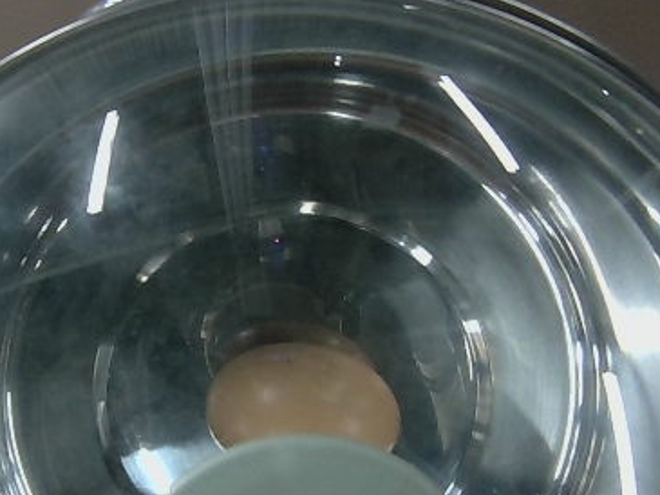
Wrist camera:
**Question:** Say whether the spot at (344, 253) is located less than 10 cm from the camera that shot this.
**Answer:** No.

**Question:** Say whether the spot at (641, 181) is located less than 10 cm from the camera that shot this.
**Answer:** No.

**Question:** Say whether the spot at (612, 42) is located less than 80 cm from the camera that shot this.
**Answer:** Yes.

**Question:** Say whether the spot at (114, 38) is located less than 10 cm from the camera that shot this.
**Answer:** No.

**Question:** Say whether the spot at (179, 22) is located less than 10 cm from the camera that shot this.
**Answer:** No.

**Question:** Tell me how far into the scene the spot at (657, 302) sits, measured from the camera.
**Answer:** 8.8 in.

